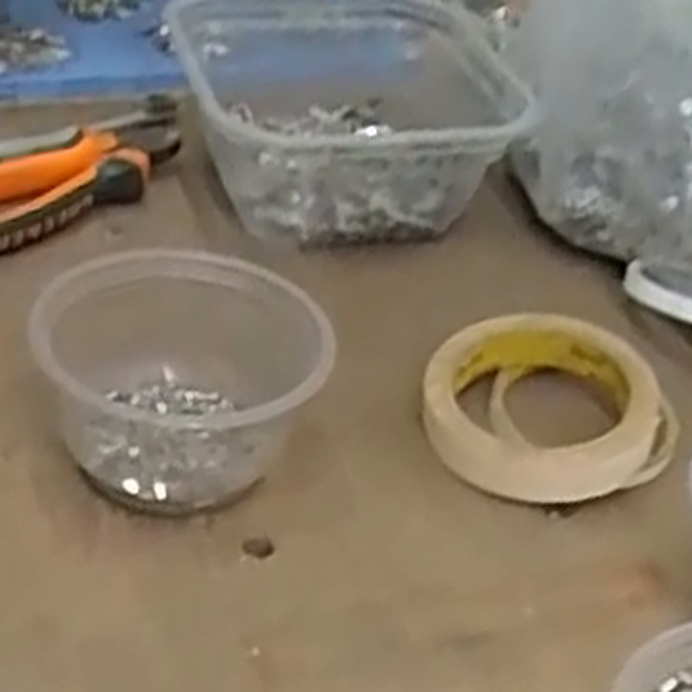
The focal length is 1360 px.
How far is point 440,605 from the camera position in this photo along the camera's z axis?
51.1 centimetres

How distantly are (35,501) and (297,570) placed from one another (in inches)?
4.15

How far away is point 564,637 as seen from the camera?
510 millimetres

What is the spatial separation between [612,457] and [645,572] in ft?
0.154

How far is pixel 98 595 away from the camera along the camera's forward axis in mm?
493

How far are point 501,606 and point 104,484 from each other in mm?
159

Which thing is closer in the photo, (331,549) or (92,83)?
(331,549)

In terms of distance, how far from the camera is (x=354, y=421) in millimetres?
589

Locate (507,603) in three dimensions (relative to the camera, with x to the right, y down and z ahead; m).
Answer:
(0.061, 0.096, 0.515)

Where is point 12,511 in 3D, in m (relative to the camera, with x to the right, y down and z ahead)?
(-0.127, 0.063, 0.518)

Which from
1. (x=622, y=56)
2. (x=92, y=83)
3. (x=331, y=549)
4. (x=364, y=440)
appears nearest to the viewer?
(x=331, y=549)

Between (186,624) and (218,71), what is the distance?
39.3 centimetres

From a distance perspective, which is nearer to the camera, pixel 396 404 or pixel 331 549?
pixel 331 549

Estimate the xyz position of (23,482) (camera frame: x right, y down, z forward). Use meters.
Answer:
(-0.126, 0.054, 0.533)

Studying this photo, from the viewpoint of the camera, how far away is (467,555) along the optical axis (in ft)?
1.763

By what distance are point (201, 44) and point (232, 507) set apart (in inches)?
12.81

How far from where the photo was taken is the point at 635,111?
70.9cm

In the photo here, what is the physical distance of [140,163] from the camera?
696 mm

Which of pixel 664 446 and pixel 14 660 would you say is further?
pixel 664 446

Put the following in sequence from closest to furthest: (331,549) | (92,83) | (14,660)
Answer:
(14,660) → (331,549) → (92,83)

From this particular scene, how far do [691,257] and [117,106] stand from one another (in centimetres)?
32.6

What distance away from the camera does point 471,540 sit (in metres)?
0.544

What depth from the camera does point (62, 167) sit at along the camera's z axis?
2.244 ft
